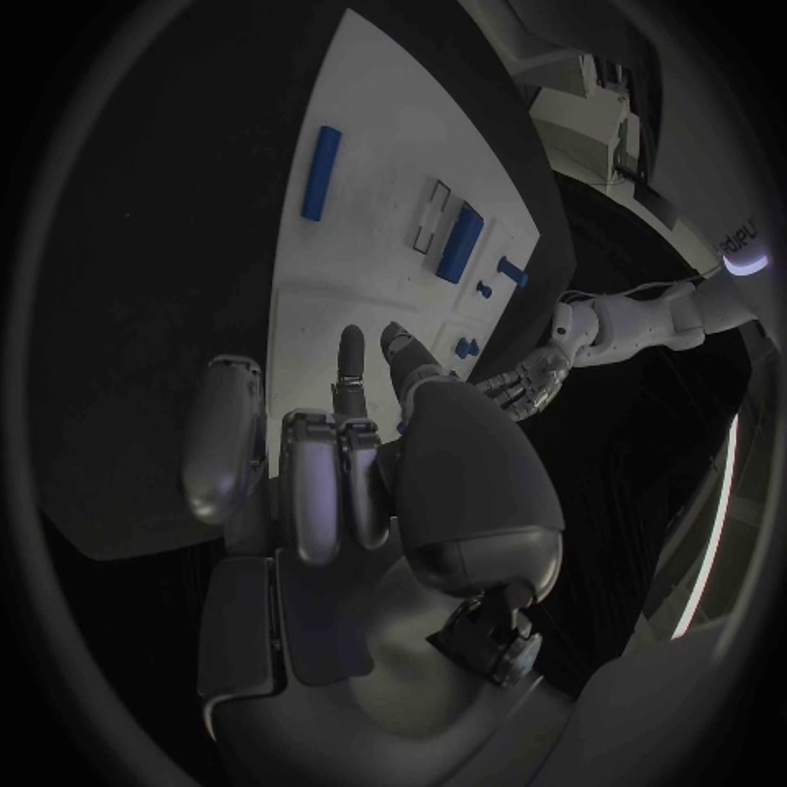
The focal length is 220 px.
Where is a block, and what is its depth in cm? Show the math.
Pixel: (458, 241)
Edges: (445, 280), (475, 210)
Size in pixels = √((475 − 445)² + (280 − 210)²) = 76 px
True size ≈ 6.4 cm
Distance = focal length × true size / size in pixels = 220 × 6.4 / 76 = 18.5 cm
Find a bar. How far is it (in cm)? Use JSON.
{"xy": [320, 172], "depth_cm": 10.8}
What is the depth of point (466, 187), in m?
0.184
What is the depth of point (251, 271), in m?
0.134
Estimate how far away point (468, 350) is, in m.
0.328
